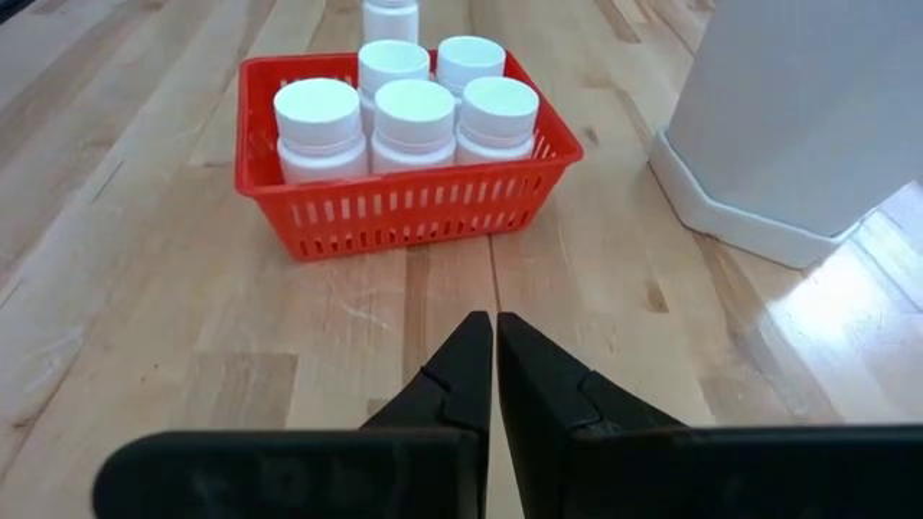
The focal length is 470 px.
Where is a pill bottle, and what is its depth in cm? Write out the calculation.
Location: (414, 105)
Opposite edges: (375, 126), (452, 126)
Span in pixels = 452 - 375 = 77 px
True span ~ 3.4 cm
Depth = focal length * true span / span in pixels = 470 * 3.4 / 77 = 20.8 cm
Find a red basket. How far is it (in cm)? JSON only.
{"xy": [338, 216], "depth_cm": 21.1}
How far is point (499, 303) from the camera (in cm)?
23.0
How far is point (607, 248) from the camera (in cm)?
26.3
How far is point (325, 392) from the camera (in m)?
0.19
